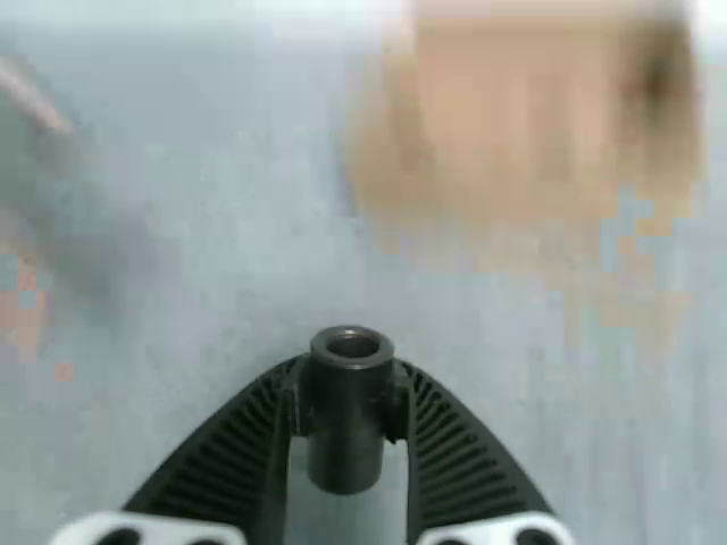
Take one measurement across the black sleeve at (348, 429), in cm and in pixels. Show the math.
Real span ≈ 4.0 cm
Edge pixels: (348, 326), (348, 494)
Apparent span = 494 - 326 = 168 px
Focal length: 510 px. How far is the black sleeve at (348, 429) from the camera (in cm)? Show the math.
Depth = focal length * real span / apparent span = 510 * 4.0 / 168 = 12.1 cm
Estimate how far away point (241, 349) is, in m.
0.235
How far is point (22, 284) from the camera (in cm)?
28.5
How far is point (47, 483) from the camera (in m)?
0.204
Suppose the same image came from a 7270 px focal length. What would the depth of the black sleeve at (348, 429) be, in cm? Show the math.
Depth = focal length * real span / apparent span = 7270 * 4.0 / 168 = 173.1 cm
